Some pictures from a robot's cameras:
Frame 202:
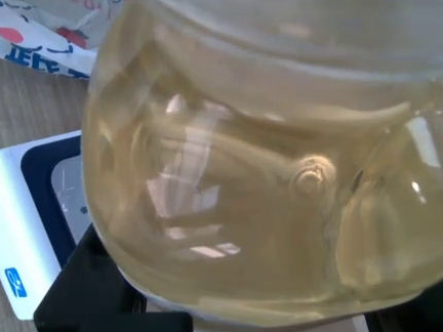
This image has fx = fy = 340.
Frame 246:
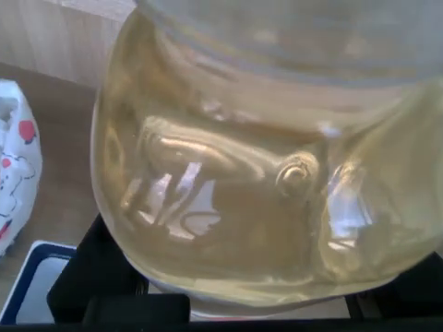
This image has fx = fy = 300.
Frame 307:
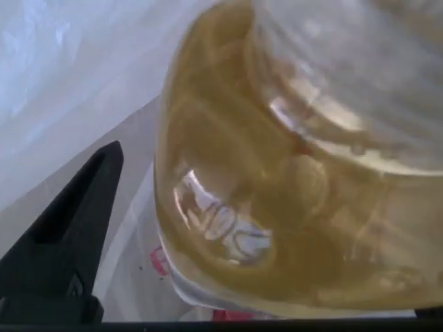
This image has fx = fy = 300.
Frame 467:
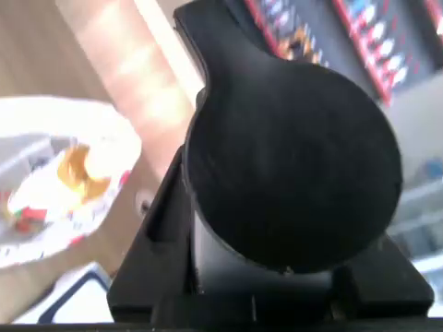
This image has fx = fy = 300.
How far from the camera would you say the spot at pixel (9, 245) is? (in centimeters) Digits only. 31.8
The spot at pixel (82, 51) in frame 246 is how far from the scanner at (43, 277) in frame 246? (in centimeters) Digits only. 37.1
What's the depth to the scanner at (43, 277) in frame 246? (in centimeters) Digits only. 28.7
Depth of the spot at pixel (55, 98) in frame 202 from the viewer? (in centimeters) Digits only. 25.0
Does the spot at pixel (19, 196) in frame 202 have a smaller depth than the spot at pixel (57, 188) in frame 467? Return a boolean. True
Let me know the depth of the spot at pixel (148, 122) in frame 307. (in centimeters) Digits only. 19.0
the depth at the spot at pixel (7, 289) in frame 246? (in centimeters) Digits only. 32.6
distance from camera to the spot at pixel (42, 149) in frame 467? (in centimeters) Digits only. 46.4
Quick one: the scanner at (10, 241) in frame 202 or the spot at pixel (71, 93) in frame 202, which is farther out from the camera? spot at pixel (71, 93) in frame 202
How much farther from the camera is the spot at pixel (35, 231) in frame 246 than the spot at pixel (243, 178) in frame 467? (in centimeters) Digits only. 31.1
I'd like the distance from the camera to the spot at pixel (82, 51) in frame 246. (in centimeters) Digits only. 49.3
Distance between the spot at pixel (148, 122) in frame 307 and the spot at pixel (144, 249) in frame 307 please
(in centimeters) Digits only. 7.8
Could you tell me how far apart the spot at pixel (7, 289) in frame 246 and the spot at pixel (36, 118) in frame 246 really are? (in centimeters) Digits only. 27.8
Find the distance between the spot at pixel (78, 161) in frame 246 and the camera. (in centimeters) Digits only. 44.9
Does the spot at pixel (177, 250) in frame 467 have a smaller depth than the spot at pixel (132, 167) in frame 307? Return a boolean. True
